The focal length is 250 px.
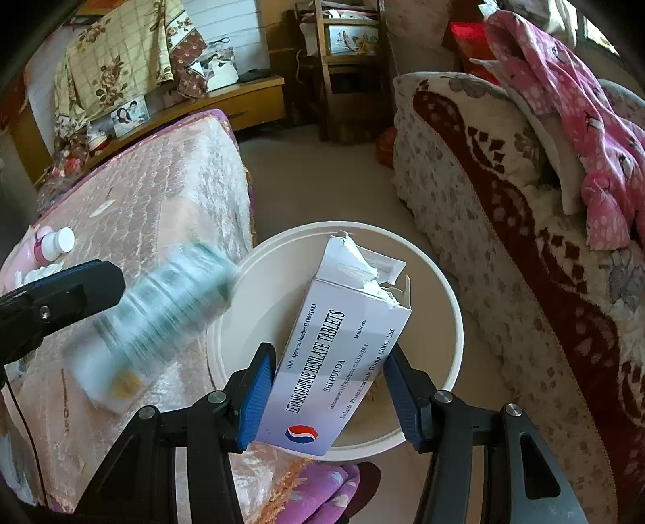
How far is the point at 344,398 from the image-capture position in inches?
4.41

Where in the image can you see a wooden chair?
(343, 69)

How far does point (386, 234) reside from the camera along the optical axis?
0.290 metres

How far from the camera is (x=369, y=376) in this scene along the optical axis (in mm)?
109

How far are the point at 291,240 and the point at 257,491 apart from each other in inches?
11.00

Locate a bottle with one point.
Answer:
[57,242]

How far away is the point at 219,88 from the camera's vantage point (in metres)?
1.054

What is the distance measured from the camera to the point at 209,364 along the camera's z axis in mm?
207

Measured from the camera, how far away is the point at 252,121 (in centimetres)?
113.2

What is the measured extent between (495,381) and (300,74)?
5.712 ft

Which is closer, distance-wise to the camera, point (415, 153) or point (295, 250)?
point (295, 250)

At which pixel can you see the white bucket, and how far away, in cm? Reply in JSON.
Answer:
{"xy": [452, 298], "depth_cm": 23.7}

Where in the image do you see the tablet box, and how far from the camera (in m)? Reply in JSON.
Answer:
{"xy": [335, 363], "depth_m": 0.104}

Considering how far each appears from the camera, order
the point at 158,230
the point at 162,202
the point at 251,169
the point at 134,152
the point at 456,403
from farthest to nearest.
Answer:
1. the point at 251,169
2. the point at 134,152
3. the point at 162,202
4. the point at 158,230
5. the point at 456,403

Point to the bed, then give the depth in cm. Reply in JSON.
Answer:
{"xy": [161, 210], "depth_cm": 23.2}

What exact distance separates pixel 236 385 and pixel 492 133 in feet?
1.745

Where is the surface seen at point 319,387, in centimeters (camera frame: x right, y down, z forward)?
(-0.2, 4.6, 10.8)

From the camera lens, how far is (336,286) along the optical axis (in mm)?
93

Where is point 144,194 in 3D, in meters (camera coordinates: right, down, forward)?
(-0.256, -0.131, 0.267)

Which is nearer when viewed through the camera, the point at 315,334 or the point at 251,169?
the point at 315,334

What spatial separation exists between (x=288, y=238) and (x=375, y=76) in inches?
50.65

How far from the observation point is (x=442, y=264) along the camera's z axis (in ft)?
2.246
